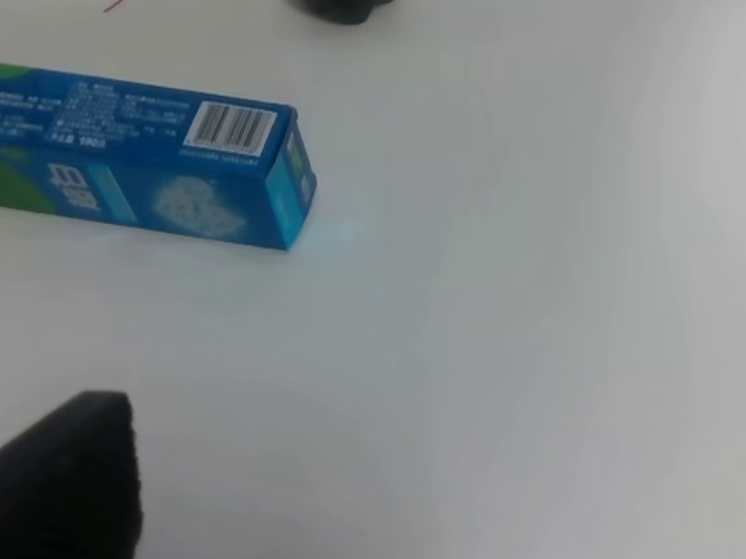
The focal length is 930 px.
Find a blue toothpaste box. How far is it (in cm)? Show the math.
Pixel: (59, 142)
Opposite edges: (125, 224), (146, 85)
Apparent span = √((146 - 125)² + (224 - 85)²) = 141 px
Real span ≈ 6.8 cm
Distance = focal length × real span / apparent span = 930 × 6.8 / 141 = 44.9 cm
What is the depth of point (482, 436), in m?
0.387
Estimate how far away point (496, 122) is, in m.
0.483
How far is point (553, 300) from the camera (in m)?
0.423
